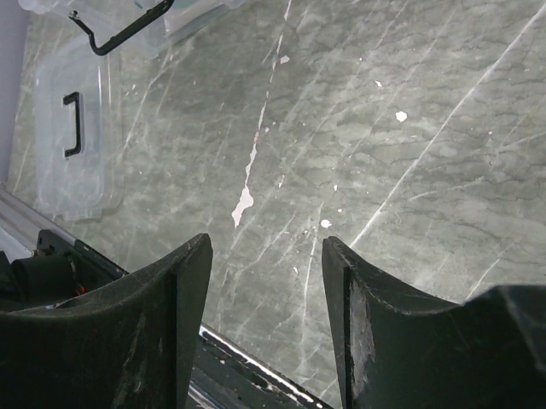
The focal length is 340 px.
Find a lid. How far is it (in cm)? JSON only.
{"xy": [77, 91], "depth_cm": 41.4}
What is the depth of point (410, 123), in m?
0.228
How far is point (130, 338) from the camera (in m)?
0.071
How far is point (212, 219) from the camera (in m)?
0.322
